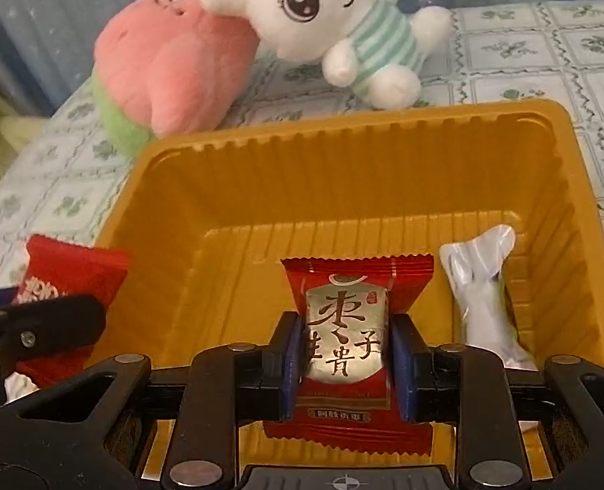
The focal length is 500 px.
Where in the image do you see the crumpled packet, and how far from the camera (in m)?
(73, 274), 0.175 m

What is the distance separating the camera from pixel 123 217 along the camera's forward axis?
11.91 inches

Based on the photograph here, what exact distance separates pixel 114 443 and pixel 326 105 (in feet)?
1.342

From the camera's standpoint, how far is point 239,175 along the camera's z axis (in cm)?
33.0

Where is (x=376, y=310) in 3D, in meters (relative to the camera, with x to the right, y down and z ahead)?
(0.020, 0.018, 0.136)

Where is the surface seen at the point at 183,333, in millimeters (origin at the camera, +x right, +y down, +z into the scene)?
(-75, 56, 314)

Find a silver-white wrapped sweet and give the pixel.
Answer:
(481, 295)

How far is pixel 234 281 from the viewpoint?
1.085 ft

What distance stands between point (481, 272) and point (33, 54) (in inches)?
48.91

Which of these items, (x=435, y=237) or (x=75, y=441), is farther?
(x=435, y=237)

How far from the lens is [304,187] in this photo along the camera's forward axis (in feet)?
1.063

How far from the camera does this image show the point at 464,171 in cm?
29.0

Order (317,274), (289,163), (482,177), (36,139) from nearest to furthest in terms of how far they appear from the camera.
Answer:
(317,274) → (482,177) → (289,163) → (36,139)

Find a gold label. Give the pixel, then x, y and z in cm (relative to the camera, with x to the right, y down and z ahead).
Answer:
(347, 339), at (1.2, 2.5, 13.2)

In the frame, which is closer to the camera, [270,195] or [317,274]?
[317,274]

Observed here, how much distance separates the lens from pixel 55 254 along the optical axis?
7.02 inches

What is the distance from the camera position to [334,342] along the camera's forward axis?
13.2 cm

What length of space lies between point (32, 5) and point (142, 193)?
0.978m

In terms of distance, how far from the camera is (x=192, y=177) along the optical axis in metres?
0.339

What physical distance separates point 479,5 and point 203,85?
0.373 m
